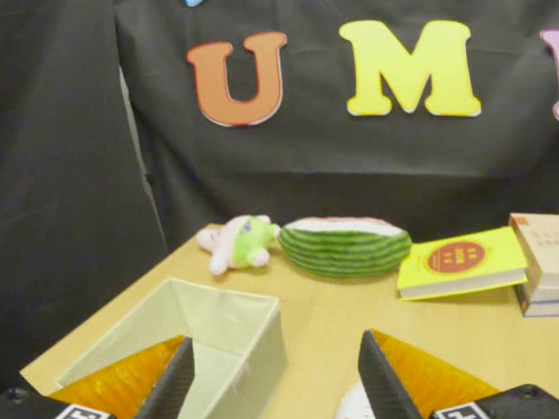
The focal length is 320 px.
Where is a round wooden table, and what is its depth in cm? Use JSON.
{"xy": [505, 347], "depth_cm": 41.5}
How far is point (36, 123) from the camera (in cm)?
74.5
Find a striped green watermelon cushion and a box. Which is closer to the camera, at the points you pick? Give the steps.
Striped green watermelon cushion: at (345, 247), depth: about 64.5 cm
Box: at (242, 391), depth: about 32.7 cm
Comparison: 32.7 < 64.5
Answer: box
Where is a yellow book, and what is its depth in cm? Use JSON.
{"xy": [460, 262], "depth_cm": 57.8}
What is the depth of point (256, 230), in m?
0.753
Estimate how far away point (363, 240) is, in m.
0.637
